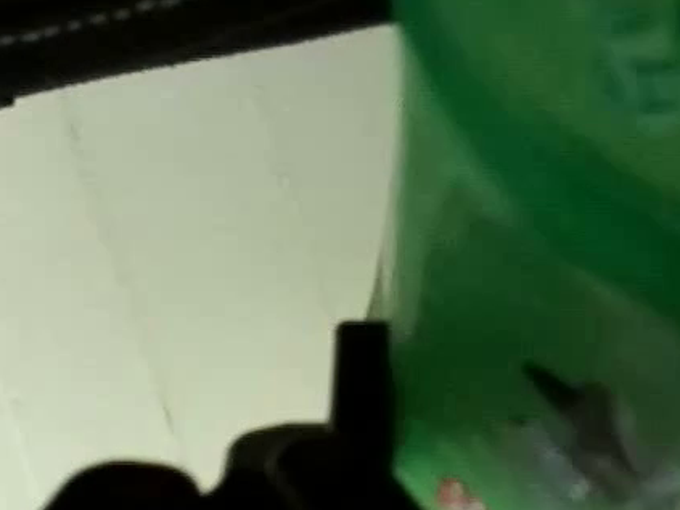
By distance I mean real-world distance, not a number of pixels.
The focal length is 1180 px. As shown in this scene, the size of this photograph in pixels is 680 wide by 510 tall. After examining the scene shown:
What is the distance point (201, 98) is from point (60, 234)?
94 millimetres

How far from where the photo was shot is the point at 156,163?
43.0 centimetres

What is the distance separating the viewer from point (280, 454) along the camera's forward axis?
0.124 metres

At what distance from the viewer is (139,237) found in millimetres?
447

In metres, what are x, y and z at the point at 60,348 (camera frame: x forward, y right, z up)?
(0.488, -0.115, -0.038)

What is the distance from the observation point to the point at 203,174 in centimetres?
42.3

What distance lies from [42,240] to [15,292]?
31 millimetres

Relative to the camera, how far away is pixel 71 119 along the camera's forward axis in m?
0.440

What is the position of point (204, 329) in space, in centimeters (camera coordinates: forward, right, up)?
(44.9, -5.1, -2.8)

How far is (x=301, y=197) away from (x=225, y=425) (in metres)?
0.107

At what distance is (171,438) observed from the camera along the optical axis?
1.567ft

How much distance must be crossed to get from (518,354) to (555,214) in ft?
0.070

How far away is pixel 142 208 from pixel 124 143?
0.99 inches

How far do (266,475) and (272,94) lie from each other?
28.6cm

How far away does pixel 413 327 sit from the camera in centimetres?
12.1

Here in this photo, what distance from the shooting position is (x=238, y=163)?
0.414 meters

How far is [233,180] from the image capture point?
1.371 ft

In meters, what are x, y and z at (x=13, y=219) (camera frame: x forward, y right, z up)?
(0.472, -0.130, 0.014)
